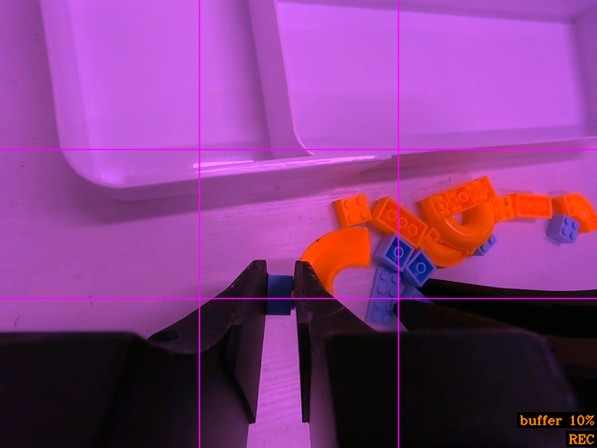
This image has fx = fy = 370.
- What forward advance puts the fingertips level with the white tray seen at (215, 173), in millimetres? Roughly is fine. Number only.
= 26
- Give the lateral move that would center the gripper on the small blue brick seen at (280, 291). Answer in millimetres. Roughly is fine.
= left by 2
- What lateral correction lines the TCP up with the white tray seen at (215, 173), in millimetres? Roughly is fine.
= left by 28
